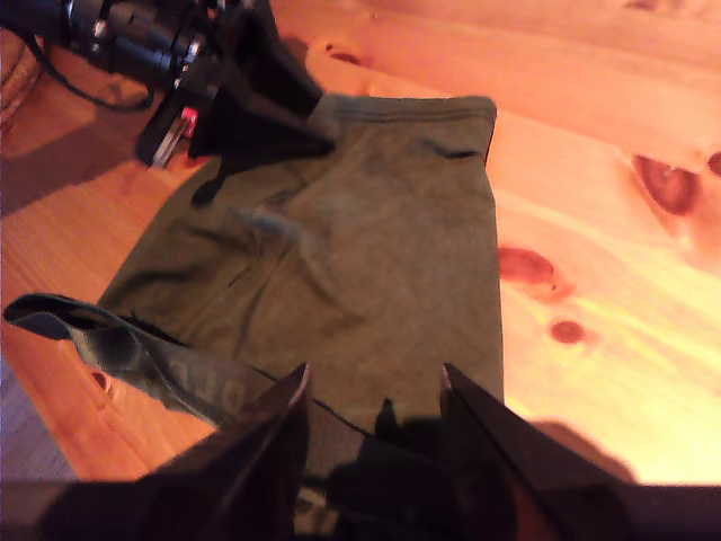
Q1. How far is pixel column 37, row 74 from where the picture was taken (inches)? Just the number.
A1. 21.7

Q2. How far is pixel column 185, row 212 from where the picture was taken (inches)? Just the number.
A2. 14.0

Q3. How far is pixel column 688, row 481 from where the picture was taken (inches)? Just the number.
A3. 7.7

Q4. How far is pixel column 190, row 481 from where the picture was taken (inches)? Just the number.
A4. 3.0

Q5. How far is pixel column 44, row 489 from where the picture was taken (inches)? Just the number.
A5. 2.2

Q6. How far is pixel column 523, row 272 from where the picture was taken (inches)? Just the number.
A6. 10.1

